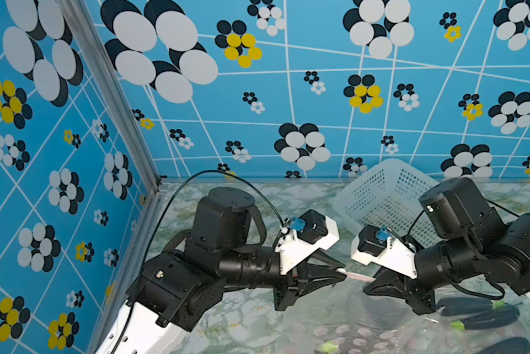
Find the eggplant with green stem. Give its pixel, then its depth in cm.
(513, 347), 88.9 cm
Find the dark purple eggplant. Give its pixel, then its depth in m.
(496, 320), 0.914 m
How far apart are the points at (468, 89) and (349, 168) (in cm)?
39.9
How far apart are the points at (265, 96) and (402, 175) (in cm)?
43.4
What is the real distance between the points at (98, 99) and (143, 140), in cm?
17.9
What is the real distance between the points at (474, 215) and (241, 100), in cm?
76.4
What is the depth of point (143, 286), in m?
0.447
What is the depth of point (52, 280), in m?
0.825
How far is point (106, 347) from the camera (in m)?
0.421
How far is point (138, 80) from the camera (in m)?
1.010
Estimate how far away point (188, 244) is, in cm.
48.9
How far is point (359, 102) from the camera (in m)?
1.078
